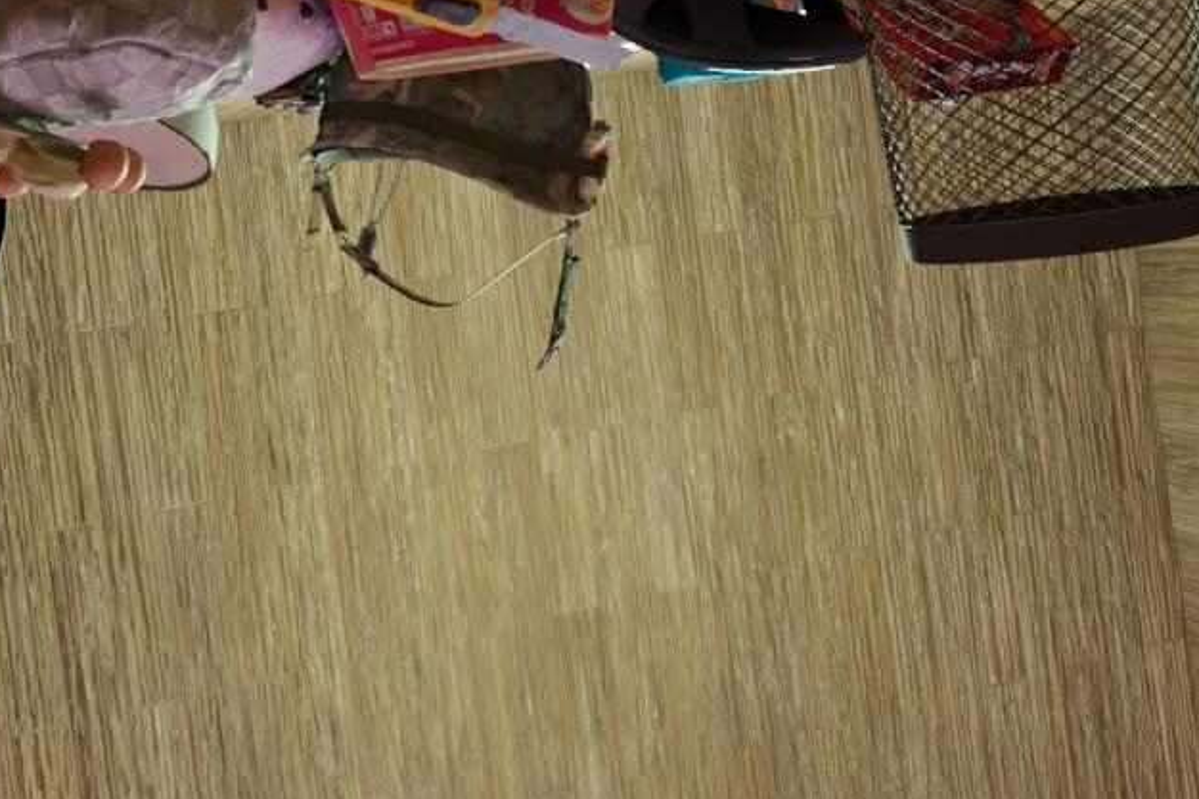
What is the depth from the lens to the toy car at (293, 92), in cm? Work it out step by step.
Opposite edges: (254, 103), (336, 64)
Physical size across the view ≈ 6.3 cm
Size in pixels = sqrt((336 - 254)^2 + (103 - 64)^2) = 91 px
Focal length ≈ 1760 px
Depth = focal length * physical size / size in pixels = 1760 * 6.3 / 91 = 121.8 cm
